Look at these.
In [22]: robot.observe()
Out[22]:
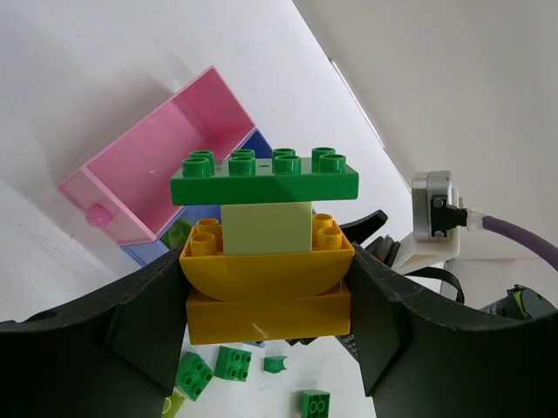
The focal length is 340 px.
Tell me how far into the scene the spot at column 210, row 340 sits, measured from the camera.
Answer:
5.2 in
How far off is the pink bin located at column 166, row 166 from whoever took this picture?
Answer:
14.0 in
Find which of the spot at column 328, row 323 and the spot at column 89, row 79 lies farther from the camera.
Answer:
The spot at column 89, row 79
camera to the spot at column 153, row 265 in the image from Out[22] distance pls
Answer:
4.6 in
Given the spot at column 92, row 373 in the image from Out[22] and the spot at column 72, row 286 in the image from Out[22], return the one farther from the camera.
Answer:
The spot at column 72, row 286 in the image from Out[22]
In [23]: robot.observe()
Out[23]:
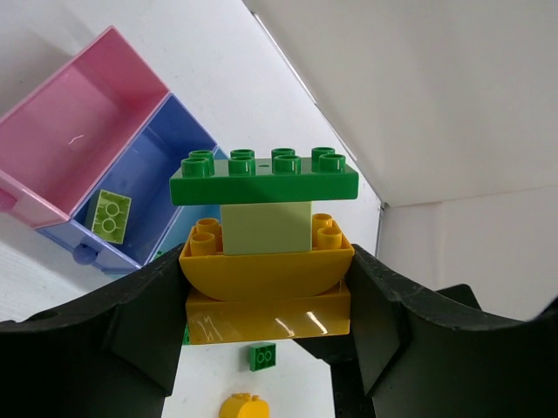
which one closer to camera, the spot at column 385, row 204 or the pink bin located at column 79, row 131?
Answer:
The pink bin located at column 79, row 131
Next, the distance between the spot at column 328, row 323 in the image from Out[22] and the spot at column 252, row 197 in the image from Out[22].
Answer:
2.3 in
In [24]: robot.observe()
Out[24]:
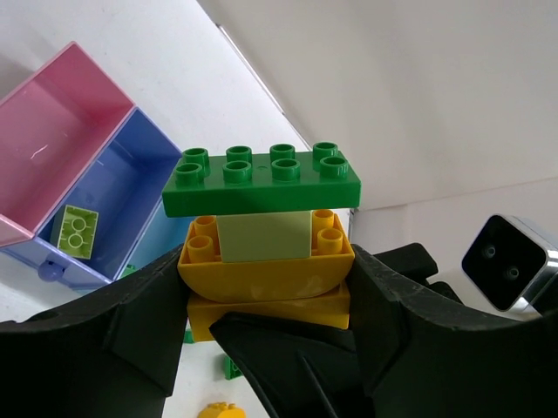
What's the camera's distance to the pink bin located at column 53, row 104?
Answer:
13.5 in
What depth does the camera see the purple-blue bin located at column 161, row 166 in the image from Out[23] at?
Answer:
15.9 in
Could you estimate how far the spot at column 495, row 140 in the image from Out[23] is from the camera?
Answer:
28.7 in
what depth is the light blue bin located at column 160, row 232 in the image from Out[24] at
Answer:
16.8 in
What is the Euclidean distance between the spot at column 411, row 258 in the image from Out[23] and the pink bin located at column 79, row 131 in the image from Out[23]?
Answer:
32.3 in
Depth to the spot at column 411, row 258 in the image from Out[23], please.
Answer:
35.8 in
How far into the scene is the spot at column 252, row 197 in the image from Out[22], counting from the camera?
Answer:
4.6 in
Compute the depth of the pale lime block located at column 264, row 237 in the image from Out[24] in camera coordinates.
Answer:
4.6 in
